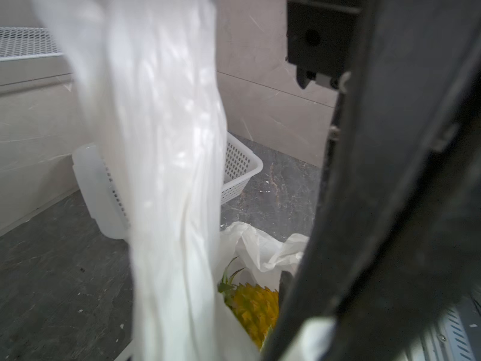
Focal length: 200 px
fingertip plane to the basket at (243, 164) (inches) = 16.0
L/R offset from the jaws to the basket (inches; count right as positive) = 0.4
end effector tip to the yellow pineapple distance (inches) = 0.9
